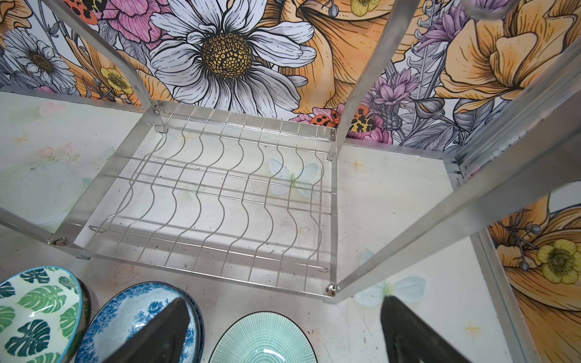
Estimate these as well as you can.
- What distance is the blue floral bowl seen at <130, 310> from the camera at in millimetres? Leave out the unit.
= 235
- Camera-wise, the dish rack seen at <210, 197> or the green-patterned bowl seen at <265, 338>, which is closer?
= green-patterned bowl
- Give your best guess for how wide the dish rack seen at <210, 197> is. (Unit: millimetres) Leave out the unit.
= 393
